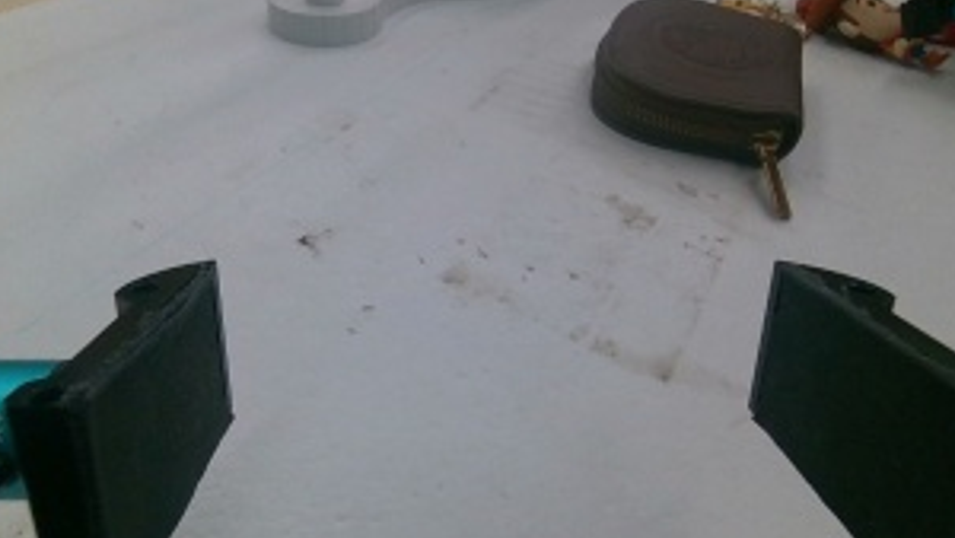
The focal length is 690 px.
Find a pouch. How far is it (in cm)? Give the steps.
Location: (701, 68)
Opposite edges: (593, 78), (803, 116)
Apparent span = √((803 − 593)² + (116 − 78)²) = 213 px
Physical span ≈ 8.3 cm
Distance from the camera = focal length × physical span ÷ apparent span = 690 × 8.3 ÷ 213 = 26.9 cm
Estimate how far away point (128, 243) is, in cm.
22.4
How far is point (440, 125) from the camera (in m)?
0.291
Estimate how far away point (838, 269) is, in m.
0.236
